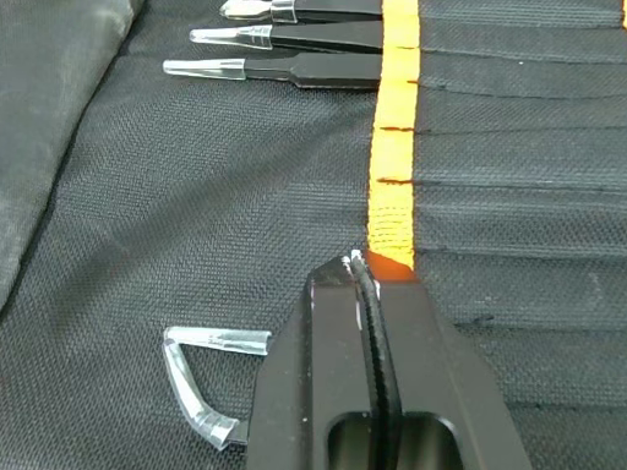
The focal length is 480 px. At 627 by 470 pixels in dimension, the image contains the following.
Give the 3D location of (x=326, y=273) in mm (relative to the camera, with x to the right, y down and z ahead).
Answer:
(2, 7, 90)

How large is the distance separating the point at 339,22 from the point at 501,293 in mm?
88

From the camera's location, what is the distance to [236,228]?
0.369 ft

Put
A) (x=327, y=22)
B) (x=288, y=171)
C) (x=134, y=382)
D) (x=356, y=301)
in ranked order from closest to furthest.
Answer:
(x=356, y=301) < (x=134, y=382) < (x=288, y=171) < (x=327, y=22)

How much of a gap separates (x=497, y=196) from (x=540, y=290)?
22 millimetres

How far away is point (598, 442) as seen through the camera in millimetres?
86

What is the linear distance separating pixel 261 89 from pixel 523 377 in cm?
9.7

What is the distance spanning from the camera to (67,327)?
0.104m

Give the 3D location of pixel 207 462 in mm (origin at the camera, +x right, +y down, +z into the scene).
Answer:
(-20, 42, 89)

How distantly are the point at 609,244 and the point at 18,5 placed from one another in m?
0.187

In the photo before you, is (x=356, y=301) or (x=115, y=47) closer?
(x=356, y=301)

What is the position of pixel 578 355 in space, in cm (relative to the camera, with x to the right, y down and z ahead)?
(5.1, 2.3, 9.2)

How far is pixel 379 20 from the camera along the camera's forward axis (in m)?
0.140

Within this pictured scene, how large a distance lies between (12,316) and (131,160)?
0.156ft

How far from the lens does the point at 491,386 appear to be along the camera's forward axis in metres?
0.065

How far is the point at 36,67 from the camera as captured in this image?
0.477ft

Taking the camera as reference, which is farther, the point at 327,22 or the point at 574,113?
the point at 327,22

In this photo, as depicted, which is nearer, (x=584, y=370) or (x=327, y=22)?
(x=584, y=370)

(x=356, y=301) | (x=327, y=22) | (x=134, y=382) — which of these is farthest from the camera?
(x=327, y=22)

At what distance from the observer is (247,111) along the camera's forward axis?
5.20 inches

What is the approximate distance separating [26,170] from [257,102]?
0.065m

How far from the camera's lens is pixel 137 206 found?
11.9 centimetres

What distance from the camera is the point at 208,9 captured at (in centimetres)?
15.9
